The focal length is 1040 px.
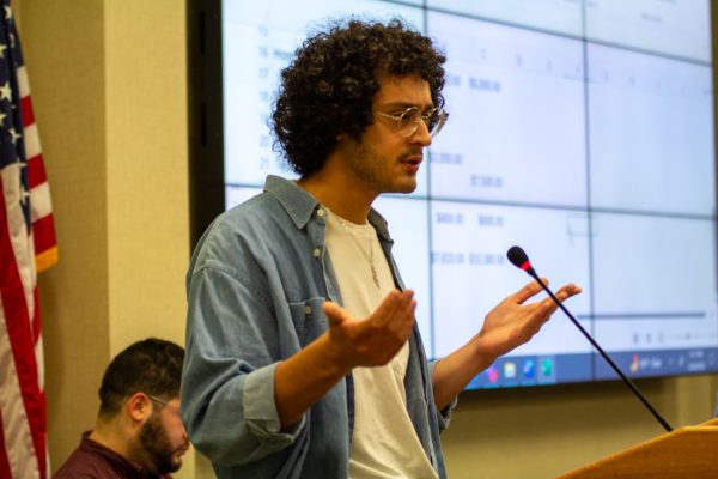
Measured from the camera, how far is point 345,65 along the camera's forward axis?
6.24 ft

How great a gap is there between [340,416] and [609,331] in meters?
2.61

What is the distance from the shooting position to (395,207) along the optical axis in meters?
3.42

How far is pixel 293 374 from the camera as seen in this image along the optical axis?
1.42m

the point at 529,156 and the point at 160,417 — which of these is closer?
the point at 160,417

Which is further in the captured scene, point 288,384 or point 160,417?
point 160,417

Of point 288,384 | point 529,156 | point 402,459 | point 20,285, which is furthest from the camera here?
point 529,156

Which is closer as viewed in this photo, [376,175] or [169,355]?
[376,175]

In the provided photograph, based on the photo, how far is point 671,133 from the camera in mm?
4430

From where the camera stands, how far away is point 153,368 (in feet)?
8.95

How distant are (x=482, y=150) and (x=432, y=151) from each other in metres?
0.26

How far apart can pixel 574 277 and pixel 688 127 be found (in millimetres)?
1027

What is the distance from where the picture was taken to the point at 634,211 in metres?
4.23

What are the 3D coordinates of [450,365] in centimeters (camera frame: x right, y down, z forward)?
(18, 24, 201)

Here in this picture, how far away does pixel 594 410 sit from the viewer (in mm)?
4223

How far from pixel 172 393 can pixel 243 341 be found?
130 centimetres

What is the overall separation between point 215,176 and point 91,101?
400 mm

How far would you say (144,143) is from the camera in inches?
115

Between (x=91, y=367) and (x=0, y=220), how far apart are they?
1.54 ft

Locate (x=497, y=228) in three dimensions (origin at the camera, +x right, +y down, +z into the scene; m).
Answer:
(0.50, -0.04, 3.73)

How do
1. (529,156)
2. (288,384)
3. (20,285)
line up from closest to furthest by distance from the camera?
(288,384), (20,285), (529,156)

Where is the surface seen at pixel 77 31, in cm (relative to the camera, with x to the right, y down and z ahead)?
(-79, -58, 291)

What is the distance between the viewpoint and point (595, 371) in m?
3.93
